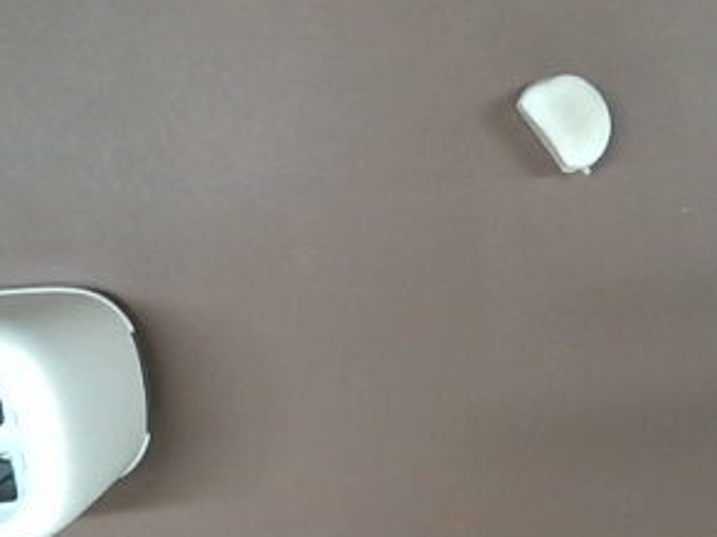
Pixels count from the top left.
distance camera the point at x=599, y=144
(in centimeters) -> 60.1
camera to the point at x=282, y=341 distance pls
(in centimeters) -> 64.3
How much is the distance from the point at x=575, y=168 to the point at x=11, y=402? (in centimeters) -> 35.9
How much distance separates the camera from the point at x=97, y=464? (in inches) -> 21.3
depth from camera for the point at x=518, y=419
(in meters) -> 0.640
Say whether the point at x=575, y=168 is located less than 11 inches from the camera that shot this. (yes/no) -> no
